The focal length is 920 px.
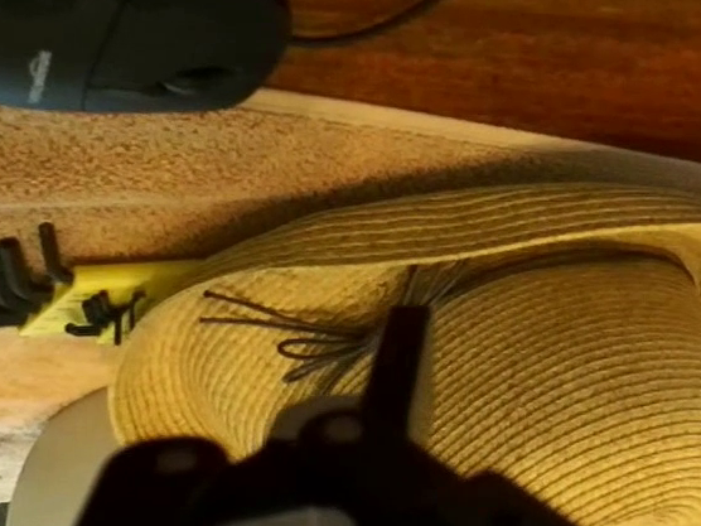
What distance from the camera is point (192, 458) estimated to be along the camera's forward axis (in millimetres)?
112

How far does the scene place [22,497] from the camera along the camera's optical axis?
54.6 cm

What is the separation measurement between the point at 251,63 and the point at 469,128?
0.297 feet

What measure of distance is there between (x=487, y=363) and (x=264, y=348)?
0.310 feet

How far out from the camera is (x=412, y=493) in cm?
9.7

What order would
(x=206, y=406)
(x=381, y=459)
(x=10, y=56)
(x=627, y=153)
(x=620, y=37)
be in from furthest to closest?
(x=206, y=406), (x=627, y=153), (x=620, y=37), (x=10, y=56), (x=381, y=459)

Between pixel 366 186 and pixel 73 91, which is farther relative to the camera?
pixel 366 186

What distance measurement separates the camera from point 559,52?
0.273m

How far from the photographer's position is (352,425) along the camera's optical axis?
119mm

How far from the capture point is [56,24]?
214mm

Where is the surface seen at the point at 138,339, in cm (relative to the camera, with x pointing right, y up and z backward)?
(-8.0, -2.9, -37.7)

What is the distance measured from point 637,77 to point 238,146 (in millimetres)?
131

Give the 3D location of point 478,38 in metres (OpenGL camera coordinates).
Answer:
(0.037, 0.066, -0.266)

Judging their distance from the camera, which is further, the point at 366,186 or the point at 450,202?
the point at 366,186

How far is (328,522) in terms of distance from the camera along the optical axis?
11.4cm

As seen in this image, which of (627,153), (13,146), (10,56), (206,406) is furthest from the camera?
(206,406)

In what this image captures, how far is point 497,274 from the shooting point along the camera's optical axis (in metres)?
0.354

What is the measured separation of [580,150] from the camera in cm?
32.6

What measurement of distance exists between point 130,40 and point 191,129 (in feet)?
0.249

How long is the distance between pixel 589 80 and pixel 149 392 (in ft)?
0.775

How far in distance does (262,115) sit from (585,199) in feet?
0.351

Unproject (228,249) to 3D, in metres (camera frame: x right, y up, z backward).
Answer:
(-0.042, 0.005, -0.341)
